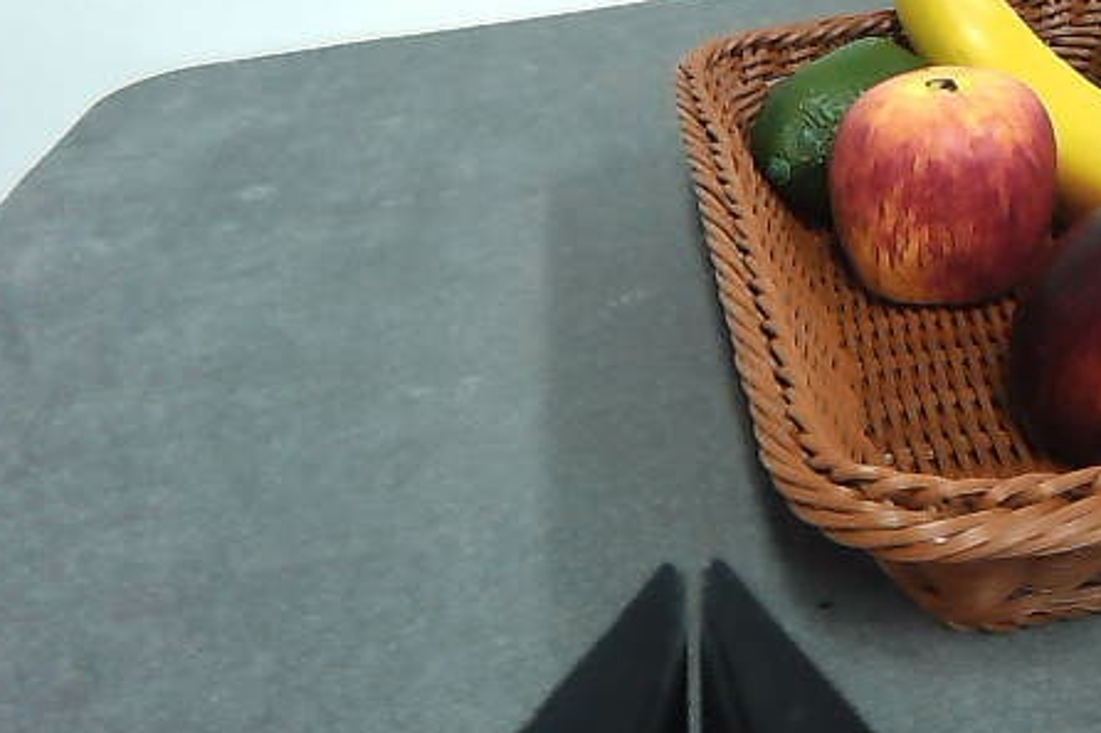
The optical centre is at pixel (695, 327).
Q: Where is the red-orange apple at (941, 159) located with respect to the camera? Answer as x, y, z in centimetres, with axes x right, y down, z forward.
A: 7.0, -4.8, 32.0
